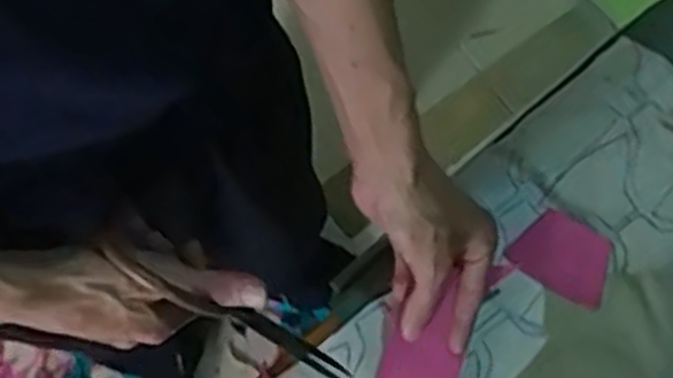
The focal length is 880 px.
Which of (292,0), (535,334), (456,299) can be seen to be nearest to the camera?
(292,0)

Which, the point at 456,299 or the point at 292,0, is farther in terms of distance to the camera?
the point at 456,299

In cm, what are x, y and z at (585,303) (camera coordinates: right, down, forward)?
(18.9, 8.7, 66.4)

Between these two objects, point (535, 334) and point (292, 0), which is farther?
point (535, 334)

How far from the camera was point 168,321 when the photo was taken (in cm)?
55.6

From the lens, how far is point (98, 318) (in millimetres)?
529

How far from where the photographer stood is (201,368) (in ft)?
4.41

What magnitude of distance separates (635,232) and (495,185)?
11.4cm

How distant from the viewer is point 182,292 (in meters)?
0.52

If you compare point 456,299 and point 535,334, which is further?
point 535,334

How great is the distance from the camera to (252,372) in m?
1.35

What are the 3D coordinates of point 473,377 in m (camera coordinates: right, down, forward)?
(0.102, 0.139, 0.657)

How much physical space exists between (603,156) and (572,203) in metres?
0.05

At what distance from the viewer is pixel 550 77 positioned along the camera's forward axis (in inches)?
58.88

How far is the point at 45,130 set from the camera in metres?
0.42

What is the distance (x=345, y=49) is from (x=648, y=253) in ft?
1.04

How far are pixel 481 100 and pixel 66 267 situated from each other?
3.519 feet

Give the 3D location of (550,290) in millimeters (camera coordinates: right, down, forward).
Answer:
(163, 76, 665)

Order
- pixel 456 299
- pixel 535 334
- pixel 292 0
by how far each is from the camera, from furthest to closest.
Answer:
pixel 535 334 > pixel 456 299 > pixel 292 0

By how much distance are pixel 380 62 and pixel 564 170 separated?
24.1 cm

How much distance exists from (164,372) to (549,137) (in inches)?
31.94

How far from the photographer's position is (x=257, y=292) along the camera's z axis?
0.53m

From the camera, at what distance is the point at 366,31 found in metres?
0.50
